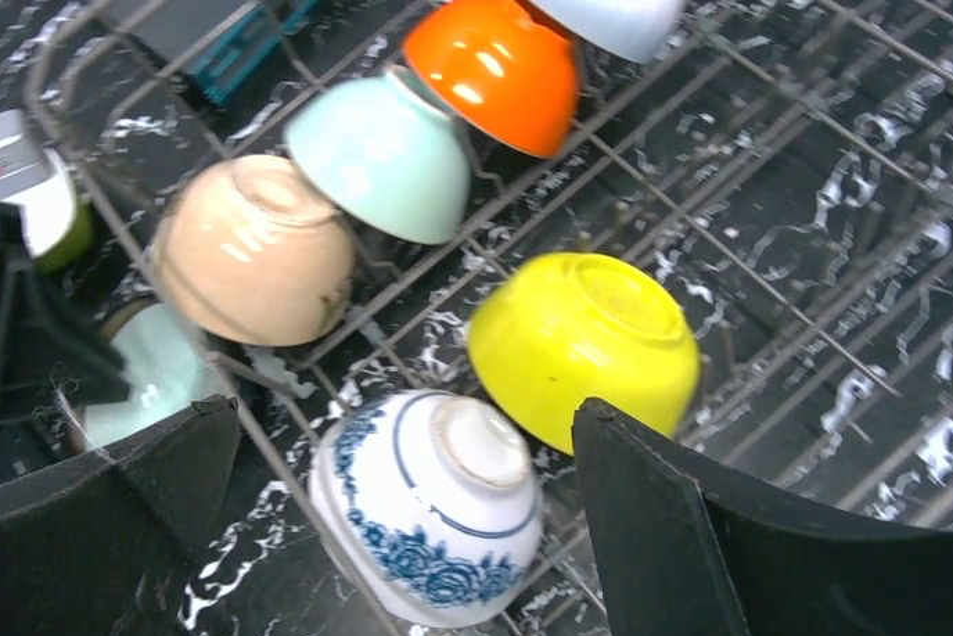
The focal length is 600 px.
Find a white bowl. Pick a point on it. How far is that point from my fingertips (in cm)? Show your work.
Where the fingertips would meet: pixel (400, 410), depth: about 14.9 cm
White bowl: pixel (424, 492), depth: about 24.3 cm
Forward = object depth - fingertip depth = 24.3 - 14.9 = 9.4 cm
Right of the fingertips: about 0.5 cm
Down from the fingertips: about 4.5 cm
Straight-line distance = sqrt(forward^2 + right^2 + down^2) = sqrt(9.4^2 + 0.5^2 + 4.5^2) = 10.4 cm
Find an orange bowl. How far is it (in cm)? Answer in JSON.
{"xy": [485, 49], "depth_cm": 33.2}
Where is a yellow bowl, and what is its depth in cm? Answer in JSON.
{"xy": [579, 333], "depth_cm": 25.0}
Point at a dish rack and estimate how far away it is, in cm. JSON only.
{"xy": [829, 104], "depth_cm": 41.6}
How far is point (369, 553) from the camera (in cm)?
24.2
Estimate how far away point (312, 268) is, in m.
0.32
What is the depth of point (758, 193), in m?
0.41
